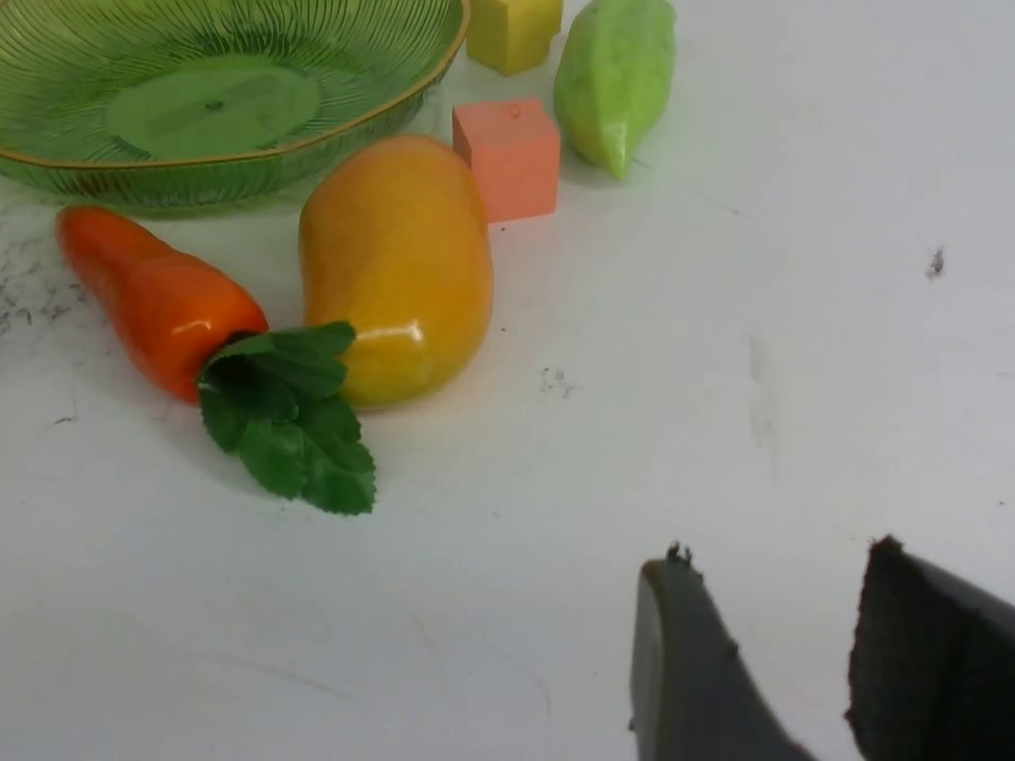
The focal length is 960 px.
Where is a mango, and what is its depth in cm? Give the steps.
Pixel: (394, 241)
Opposite edges: (302, 282), (490, 257)
Size in pixels = √((490 - 302)² + (282 - 257)²) = 190 px
True size ≈ 6.1 cm
Depth = focal length · true size / size in pixels = 960 · 6.1 / 190 = 30.8 cm
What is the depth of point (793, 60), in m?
0.476
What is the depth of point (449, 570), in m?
0.267
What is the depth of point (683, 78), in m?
0.471
